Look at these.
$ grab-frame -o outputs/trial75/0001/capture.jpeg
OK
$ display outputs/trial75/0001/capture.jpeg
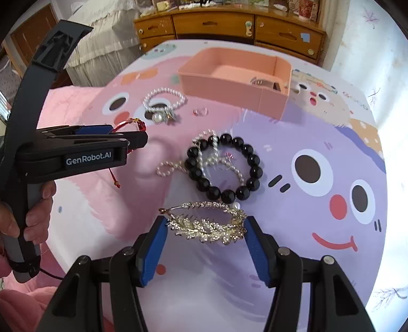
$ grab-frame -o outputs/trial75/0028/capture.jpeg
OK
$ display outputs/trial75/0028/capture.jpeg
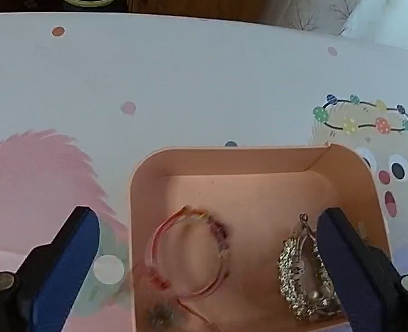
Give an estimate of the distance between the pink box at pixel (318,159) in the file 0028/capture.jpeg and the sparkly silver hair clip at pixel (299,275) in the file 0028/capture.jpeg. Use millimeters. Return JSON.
{"result_mm": 95}
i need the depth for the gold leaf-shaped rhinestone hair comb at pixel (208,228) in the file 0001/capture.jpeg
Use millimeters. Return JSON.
{"result_mm": 112}
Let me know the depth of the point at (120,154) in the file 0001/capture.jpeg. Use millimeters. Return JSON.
{"result_mm": 105}
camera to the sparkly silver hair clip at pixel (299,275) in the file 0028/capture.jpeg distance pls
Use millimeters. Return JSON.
{"result_mm": 215}
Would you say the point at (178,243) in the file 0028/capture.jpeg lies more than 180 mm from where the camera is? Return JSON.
{"result": true}
